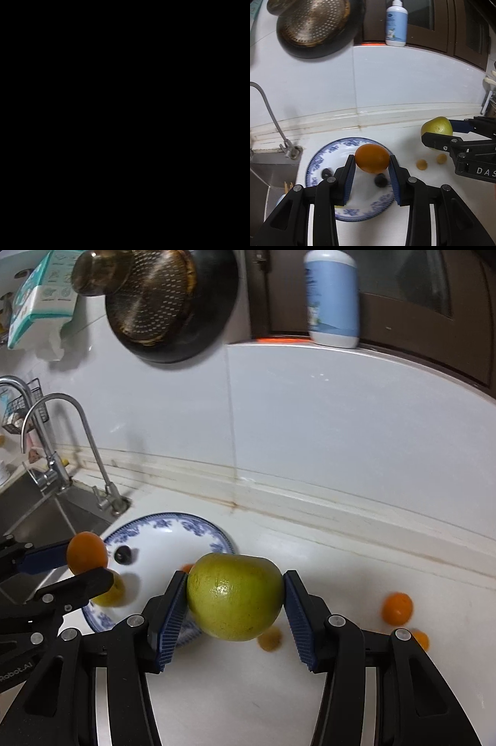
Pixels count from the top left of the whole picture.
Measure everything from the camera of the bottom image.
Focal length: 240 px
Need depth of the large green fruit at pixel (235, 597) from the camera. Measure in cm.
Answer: Somewhere near 9.2 cm.
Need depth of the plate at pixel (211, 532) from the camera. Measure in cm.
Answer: Somewhere near 32.3 cm.
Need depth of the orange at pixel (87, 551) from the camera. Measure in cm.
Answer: Somewhere near 12.1 cm.
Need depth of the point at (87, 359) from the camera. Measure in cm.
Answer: Somewhere near 33.2 cm.
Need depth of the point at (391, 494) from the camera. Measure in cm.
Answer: Somewhere near 27.3 cm.
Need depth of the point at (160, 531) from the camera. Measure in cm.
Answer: Somewhere near 33.3 cm.
